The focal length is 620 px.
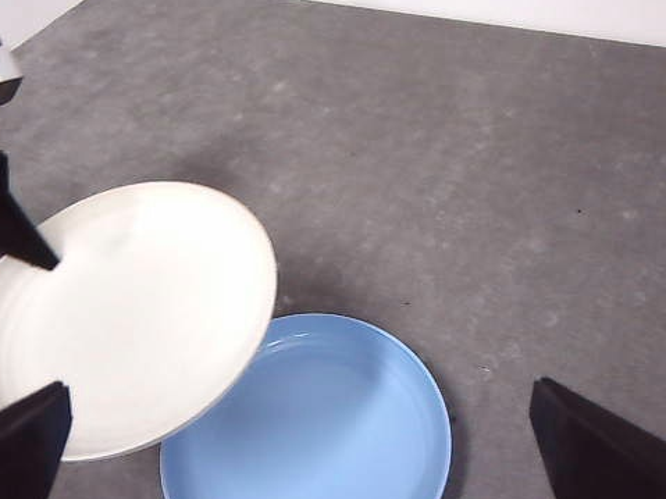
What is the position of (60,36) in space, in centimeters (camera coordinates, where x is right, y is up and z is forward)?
(-39.5, 30.9, 89.4)

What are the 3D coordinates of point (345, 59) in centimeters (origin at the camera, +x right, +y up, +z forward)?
(1.5, 23.7, 78.1)

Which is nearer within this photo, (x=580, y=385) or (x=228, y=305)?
(x=228, y=305)

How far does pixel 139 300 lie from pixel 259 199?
24.5cm

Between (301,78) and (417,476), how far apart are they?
50.6 centimetres

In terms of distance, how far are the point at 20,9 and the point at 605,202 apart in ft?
3.654

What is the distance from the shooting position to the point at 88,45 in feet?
2.855

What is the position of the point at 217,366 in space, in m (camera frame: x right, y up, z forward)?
(-0.067, -0.068, 0.362)

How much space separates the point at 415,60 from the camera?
763 mm

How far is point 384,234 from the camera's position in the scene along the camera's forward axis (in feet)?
1.896

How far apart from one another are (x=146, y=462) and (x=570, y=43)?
2.118ft

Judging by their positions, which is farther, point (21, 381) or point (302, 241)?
point (302, 241)

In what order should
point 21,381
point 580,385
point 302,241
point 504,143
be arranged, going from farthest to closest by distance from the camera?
point 504,143, point 302,241, point 580,385, point 21,381

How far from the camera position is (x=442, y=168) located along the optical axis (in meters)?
0.629

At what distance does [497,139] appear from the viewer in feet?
2.133

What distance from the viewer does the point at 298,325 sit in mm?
491

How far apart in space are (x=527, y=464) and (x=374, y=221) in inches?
9.93

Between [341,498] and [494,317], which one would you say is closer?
[341,498]

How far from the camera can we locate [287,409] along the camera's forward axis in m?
0.459

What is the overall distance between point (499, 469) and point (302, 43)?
587 mm

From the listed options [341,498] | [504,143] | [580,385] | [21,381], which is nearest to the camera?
[21,381]

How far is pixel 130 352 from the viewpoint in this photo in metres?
0.379

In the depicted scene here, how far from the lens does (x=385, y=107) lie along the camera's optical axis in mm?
706
